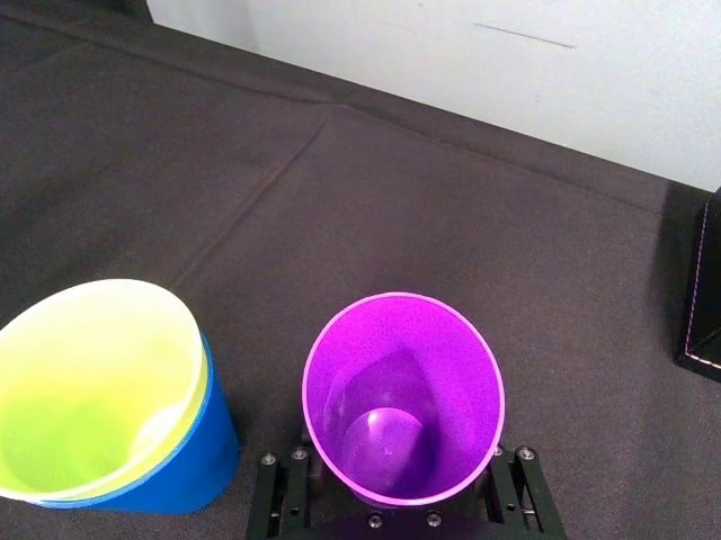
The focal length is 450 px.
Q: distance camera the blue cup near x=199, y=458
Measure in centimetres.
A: 14.0 cm
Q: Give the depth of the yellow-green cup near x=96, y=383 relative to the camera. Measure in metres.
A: 0.157 m
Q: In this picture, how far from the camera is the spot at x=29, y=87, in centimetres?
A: 36.8 cm
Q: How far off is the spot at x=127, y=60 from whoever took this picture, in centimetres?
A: 39.5 cm
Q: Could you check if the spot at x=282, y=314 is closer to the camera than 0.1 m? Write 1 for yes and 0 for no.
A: 0
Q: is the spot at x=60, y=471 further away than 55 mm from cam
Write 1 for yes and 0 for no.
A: 1
